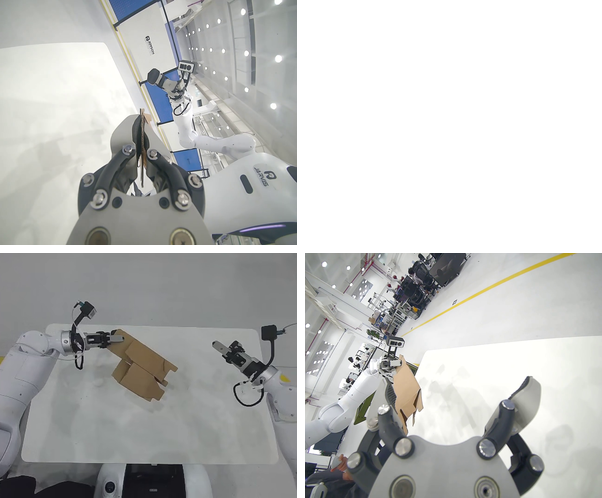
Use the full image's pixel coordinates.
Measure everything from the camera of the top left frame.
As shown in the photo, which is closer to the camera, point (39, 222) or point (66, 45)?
point (39, 222)

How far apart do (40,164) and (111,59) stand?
0.61 metres

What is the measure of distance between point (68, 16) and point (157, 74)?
1691mm

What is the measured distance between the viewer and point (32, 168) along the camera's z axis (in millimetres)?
194

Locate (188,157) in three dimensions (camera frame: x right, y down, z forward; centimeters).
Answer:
(180.4, 130.4, 430.4)

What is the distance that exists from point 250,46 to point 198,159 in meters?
4.27

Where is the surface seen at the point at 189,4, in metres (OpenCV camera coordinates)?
(1.624, -4.126, 3.466)

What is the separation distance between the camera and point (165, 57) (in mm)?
2673

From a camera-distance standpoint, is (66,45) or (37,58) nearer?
(37,58)

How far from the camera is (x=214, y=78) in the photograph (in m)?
5.70

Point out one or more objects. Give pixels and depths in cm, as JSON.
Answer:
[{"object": "carton", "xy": [141, 148], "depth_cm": 11.1}]

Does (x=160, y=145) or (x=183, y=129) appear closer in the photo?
(x=160, y=145)

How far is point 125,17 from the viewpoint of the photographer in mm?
2345

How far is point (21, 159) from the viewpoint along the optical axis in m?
0.18

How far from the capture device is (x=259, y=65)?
128.07 inches

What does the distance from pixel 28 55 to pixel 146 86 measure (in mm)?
3207

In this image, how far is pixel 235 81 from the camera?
450.0cm

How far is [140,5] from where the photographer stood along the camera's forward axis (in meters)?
2.17
